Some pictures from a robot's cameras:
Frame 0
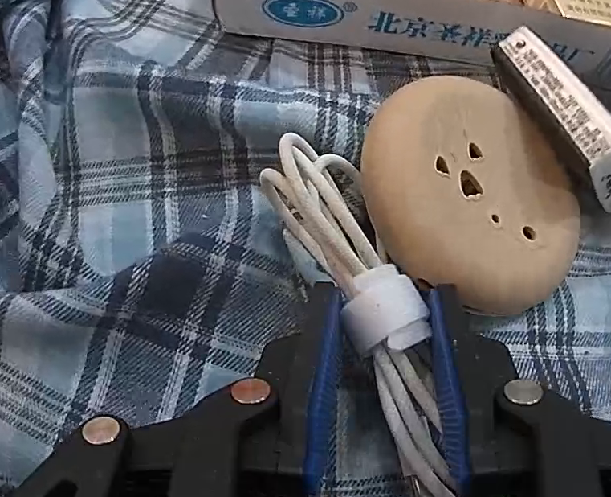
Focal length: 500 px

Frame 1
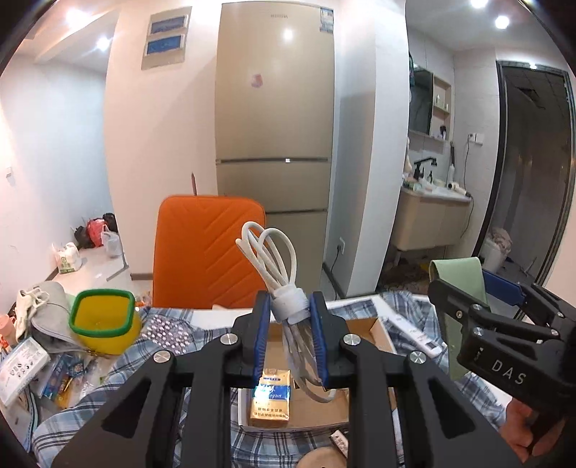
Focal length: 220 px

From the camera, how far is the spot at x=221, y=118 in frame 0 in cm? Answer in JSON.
{"result_cm": 14.9}
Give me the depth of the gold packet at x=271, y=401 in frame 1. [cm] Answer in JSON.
{"result_cm": 24.5}
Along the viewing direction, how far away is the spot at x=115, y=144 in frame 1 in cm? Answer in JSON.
{"result_cm": 108.2}
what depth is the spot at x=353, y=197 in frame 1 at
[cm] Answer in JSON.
{"result_cm": 128.5}
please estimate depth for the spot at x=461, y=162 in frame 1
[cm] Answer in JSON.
{"result_cm": 144.7}
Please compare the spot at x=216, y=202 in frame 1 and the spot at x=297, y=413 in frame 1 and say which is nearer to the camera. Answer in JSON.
{"result": "spot at x=297, y=413 in frame 1"}
